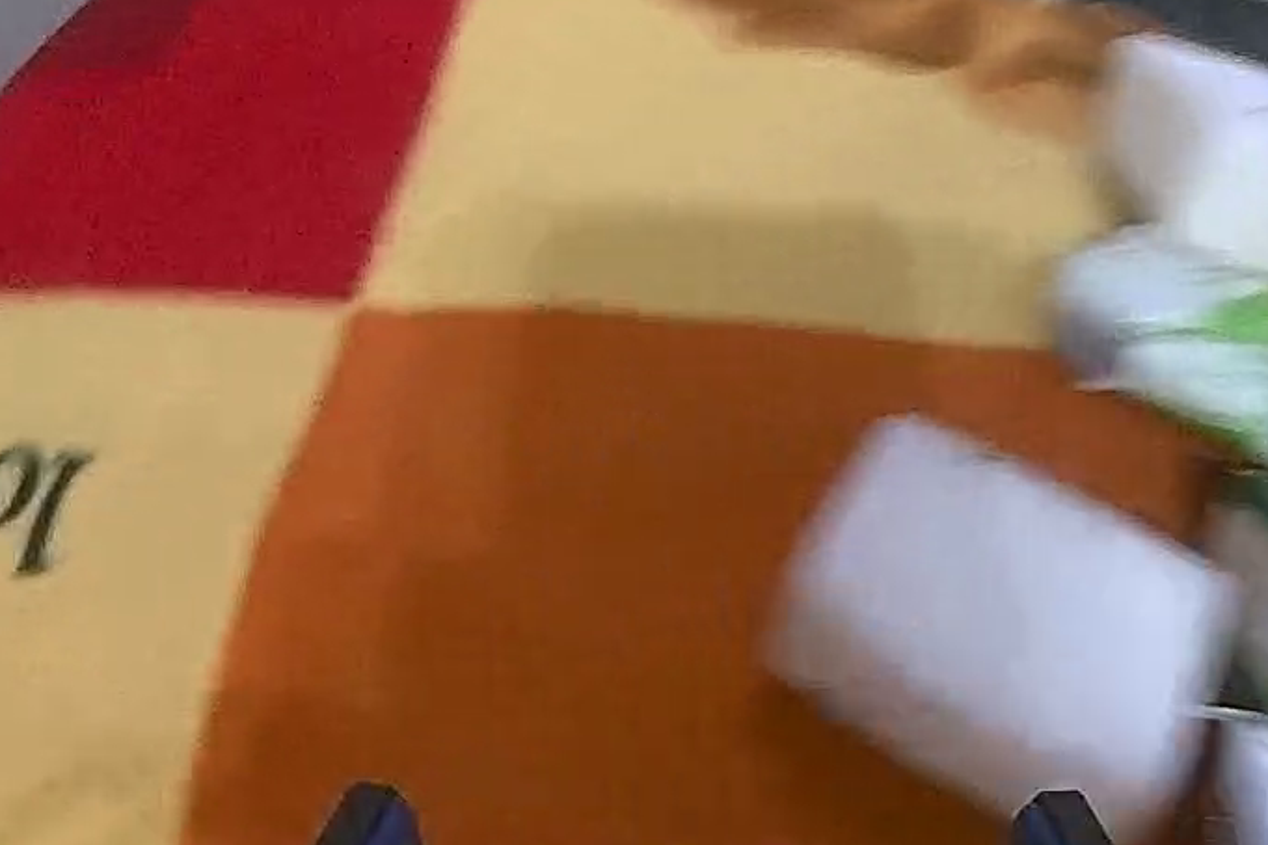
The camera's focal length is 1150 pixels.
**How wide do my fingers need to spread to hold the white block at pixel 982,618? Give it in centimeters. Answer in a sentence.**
The white block at pixel 982,618 is roughly 5.9 cm across.

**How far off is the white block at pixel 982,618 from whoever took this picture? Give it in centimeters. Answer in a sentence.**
Measured from the camera, the white block at pixel 982,618 is 14.4 cm away.

